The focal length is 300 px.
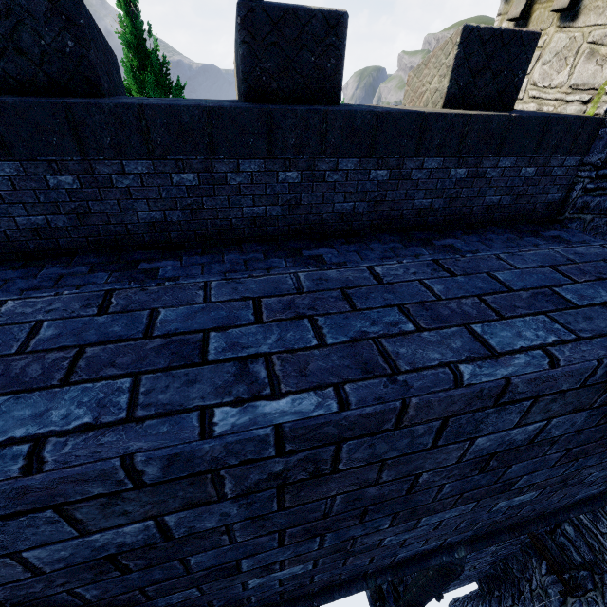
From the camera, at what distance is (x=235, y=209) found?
413 centimetres

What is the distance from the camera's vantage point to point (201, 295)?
154 centimetres

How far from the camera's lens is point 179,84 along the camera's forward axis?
28.6ft

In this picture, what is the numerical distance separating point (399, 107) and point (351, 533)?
17.0 ft

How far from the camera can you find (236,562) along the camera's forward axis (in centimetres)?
163

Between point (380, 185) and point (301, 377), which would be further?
point (380, 185)

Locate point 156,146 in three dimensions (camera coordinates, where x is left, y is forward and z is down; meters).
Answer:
(1.69, 3.50, -1.81)

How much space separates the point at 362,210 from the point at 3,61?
449cm

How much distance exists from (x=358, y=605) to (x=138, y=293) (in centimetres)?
1176

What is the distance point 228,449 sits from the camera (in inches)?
39.1

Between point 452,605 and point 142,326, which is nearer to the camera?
point 142,326

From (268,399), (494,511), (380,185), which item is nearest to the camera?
(268,399)

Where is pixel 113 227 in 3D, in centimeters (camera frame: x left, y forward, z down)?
(244, 389, -98)

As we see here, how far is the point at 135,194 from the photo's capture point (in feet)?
12.3

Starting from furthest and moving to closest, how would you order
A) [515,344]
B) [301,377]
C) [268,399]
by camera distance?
[515,344] > [301,377] > [268,399]

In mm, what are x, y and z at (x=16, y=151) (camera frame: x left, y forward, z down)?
(3046, 3223, -1616)

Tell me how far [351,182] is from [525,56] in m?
3.28

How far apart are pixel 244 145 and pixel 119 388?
11.4 feet

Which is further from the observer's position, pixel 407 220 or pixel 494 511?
pixel 407 220

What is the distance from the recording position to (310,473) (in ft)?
4.07

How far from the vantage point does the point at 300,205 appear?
14.2 feet

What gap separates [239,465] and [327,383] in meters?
0.42

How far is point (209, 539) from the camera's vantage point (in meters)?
1.37
